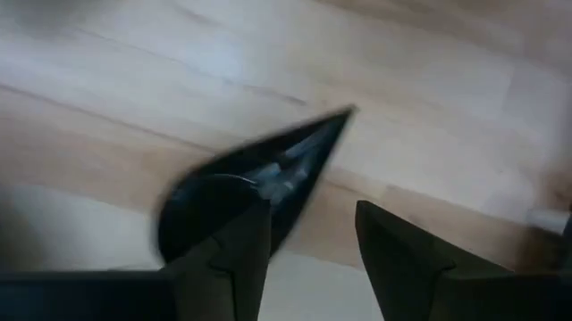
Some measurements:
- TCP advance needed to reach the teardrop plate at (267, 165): 2.0 centimetres
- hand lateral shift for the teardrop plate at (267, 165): Left 1.8 centimetres
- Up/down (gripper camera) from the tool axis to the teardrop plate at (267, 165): Up
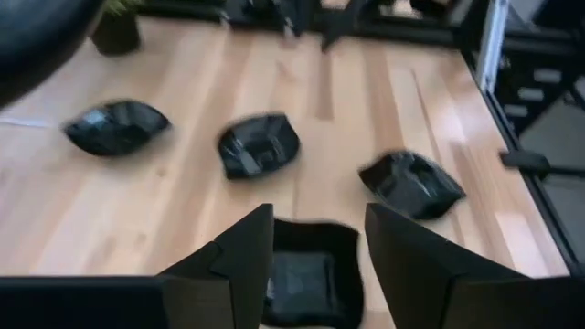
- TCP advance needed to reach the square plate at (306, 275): 12.1 centimetres
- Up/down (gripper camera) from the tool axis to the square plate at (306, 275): Down
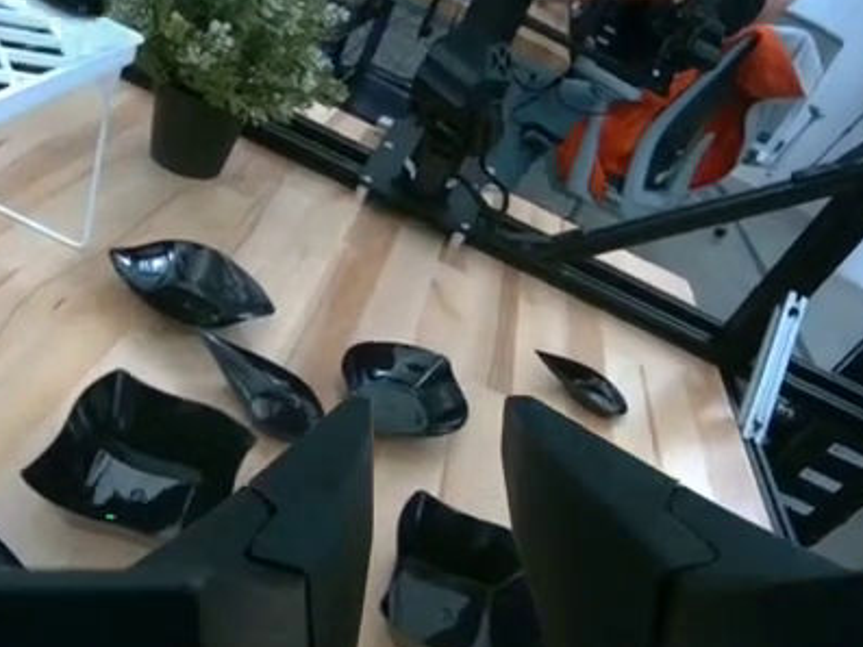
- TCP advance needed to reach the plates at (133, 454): 21.9 centimetres
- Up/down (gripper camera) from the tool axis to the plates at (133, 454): Down
